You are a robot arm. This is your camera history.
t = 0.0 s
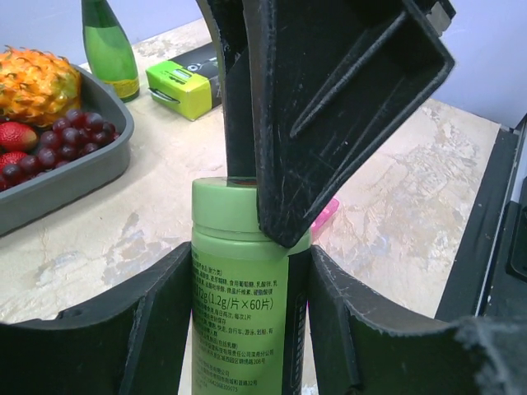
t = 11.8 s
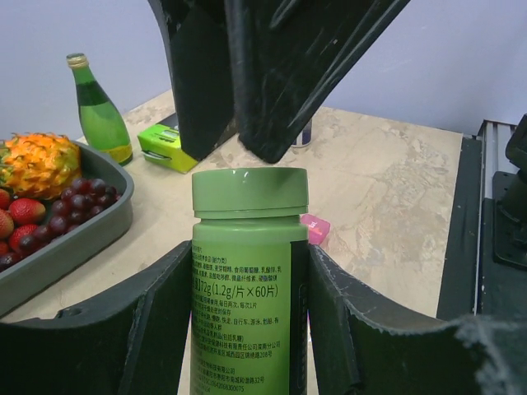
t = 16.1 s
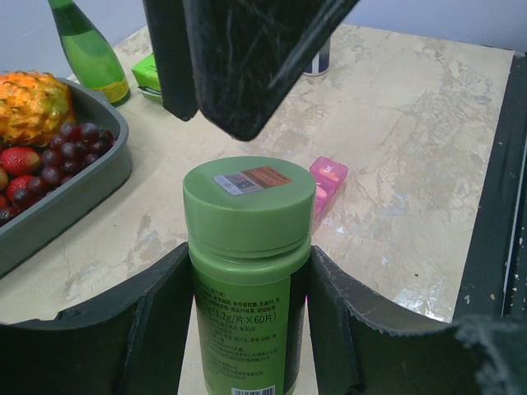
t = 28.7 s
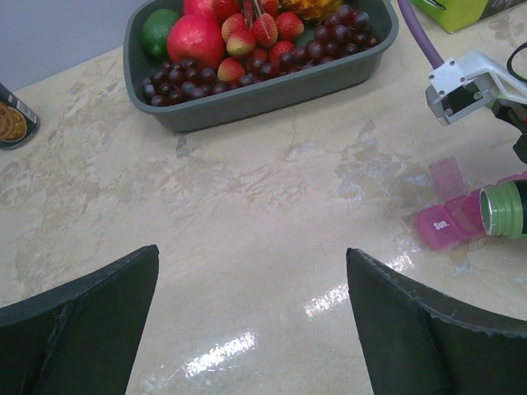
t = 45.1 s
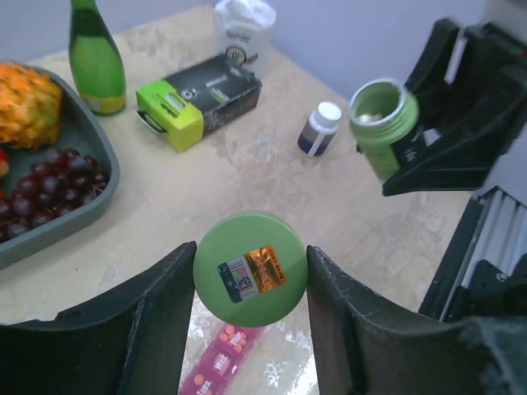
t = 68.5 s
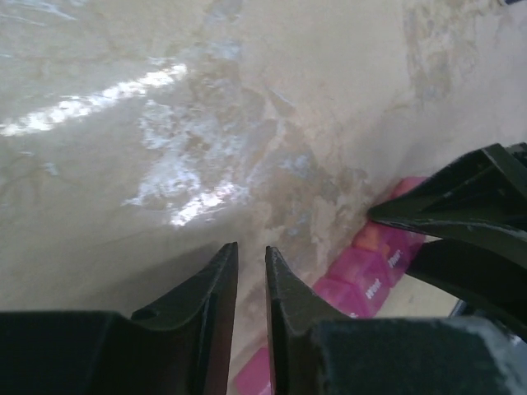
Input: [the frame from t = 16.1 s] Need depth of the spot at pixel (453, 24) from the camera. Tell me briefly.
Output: Roughly 58.0 centimetres.
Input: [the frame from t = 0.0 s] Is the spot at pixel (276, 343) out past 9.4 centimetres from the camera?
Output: Yes.
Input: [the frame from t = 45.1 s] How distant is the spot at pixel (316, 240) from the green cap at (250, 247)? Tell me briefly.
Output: Close to 34.6 centimetres.
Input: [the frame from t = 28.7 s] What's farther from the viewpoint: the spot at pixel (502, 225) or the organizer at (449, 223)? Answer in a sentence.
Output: My answer is the organizer at (449, 223).
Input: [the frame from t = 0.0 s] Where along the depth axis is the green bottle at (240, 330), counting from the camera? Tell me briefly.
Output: Roughly 11.5 centimetres.
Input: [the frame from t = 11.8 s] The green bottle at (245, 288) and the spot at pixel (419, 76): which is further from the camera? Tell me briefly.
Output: The spot at pixel (419, 76).
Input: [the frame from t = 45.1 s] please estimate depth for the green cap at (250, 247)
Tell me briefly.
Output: About 13.3 centimetres.
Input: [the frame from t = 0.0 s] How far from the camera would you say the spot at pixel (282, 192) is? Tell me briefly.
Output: Looks like 10.1 centimetres.
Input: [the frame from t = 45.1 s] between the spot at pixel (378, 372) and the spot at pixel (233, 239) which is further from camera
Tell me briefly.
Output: The spot at pixel (233, 239), by depth.
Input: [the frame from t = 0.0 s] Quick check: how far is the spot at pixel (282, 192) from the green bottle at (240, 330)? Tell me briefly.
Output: Looks like 5.3 centimetres.
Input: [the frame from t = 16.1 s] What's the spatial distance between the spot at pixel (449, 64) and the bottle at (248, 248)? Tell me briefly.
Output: Just about 56.5 centimetres.
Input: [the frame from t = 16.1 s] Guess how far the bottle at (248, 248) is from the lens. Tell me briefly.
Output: Maybe 10.5 centimetres.
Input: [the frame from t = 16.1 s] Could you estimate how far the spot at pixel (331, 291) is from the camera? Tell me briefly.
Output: 9.2 centimetres or so.
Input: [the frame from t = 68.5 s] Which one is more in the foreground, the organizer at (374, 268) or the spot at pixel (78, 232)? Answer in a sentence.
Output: That would be the spot at pixel (78, 232).
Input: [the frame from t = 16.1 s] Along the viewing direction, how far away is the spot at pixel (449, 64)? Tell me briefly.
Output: 51.8 centimetres, roughly.
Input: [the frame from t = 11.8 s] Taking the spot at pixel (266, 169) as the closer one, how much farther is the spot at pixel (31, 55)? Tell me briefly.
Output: 43.2 centimetres, approximately.
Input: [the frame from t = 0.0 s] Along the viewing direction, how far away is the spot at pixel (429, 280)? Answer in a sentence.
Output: It's roughly 35.0 centimetres from the lens.
